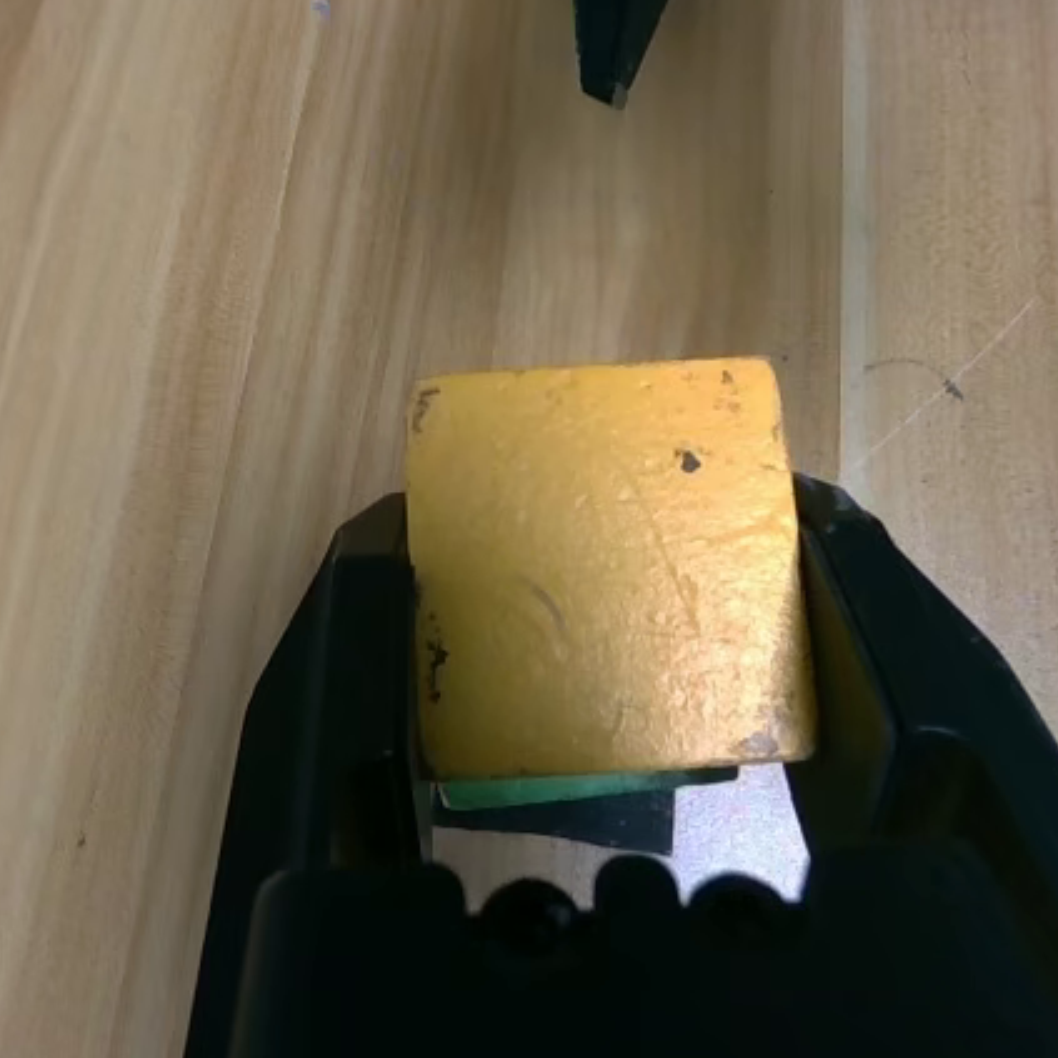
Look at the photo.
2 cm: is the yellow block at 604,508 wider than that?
yes

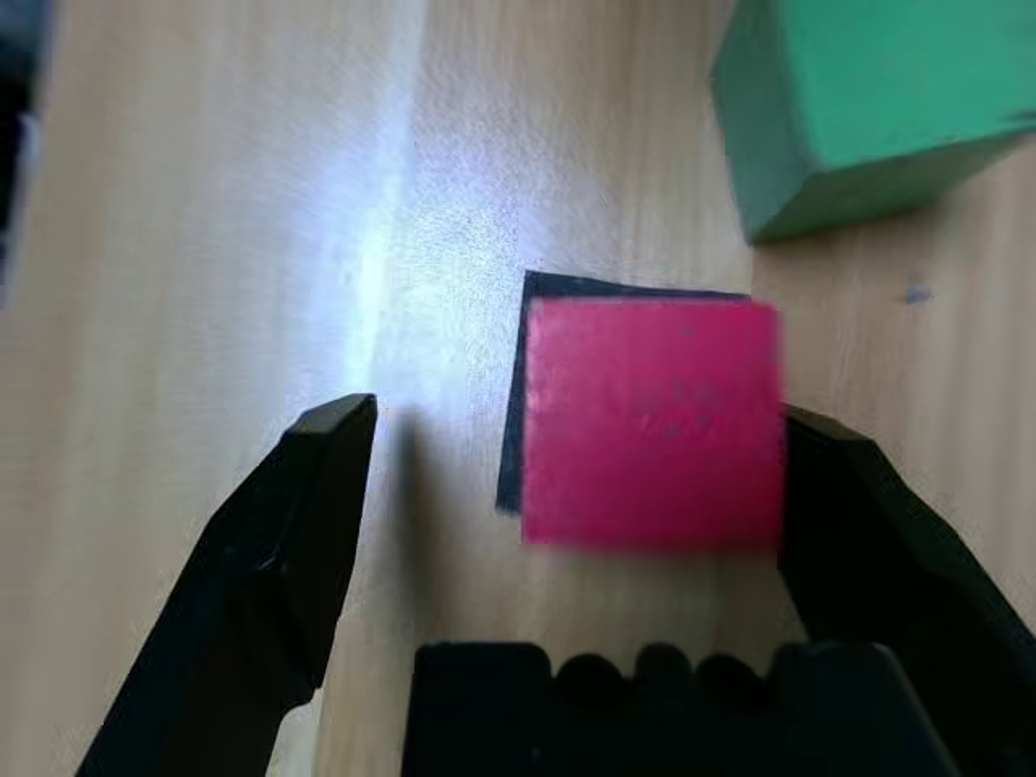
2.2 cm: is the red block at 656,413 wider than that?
yes

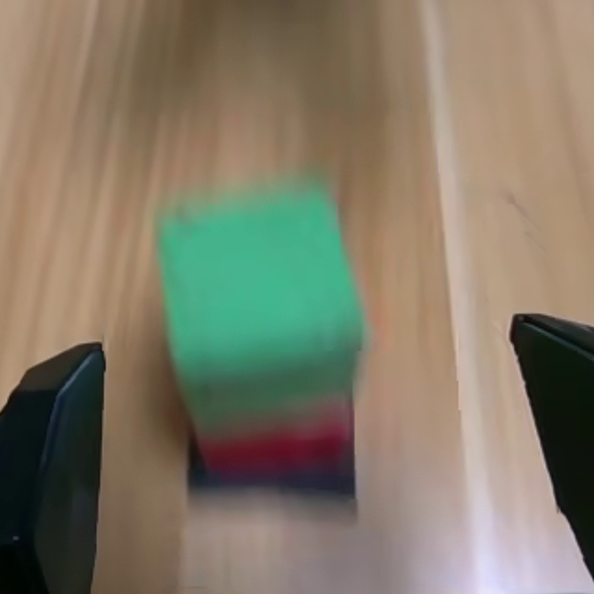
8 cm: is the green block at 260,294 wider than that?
no

